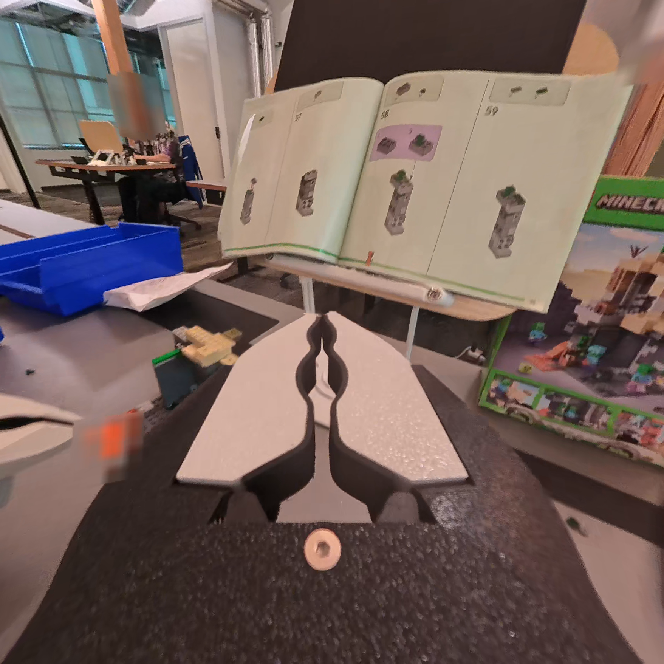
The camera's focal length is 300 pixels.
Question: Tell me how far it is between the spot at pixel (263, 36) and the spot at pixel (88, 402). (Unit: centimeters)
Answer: It comes to 568.7cm.

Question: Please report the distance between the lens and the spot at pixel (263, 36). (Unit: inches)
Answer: That's 165.6in.

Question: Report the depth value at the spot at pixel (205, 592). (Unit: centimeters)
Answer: 4.4cm, roughly.

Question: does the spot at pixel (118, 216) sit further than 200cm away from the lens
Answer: yep

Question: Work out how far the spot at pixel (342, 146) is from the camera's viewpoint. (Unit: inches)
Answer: Around 11.8in.

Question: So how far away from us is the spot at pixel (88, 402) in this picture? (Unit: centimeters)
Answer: About 37.0cm from the camera.

